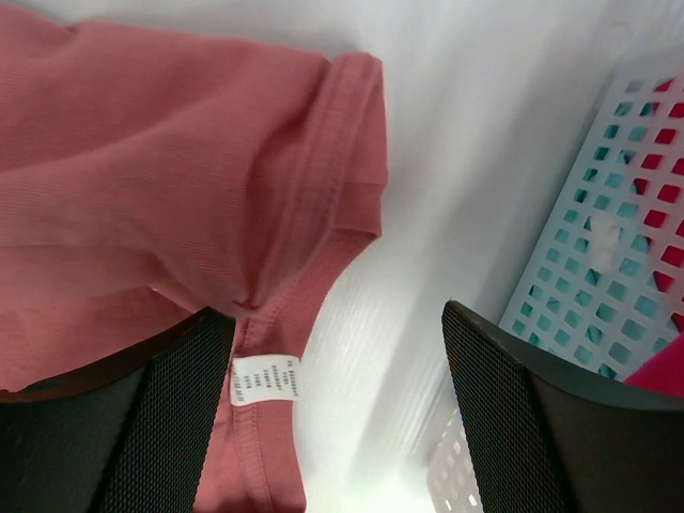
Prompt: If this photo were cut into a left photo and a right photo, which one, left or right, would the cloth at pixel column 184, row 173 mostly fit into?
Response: left

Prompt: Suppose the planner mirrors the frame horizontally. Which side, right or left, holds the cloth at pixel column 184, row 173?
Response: right

